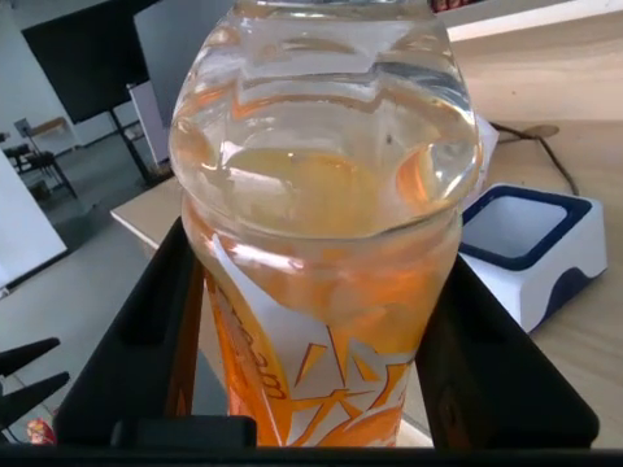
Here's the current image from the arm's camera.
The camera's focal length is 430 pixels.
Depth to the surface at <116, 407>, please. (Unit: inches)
2.6 inches

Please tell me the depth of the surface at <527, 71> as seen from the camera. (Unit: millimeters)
654 millimeters

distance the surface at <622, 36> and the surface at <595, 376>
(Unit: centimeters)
45.0 centimeters

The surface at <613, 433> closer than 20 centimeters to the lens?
no

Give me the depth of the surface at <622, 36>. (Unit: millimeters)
552 millimeters

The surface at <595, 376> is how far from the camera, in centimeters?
31.2 centimeters

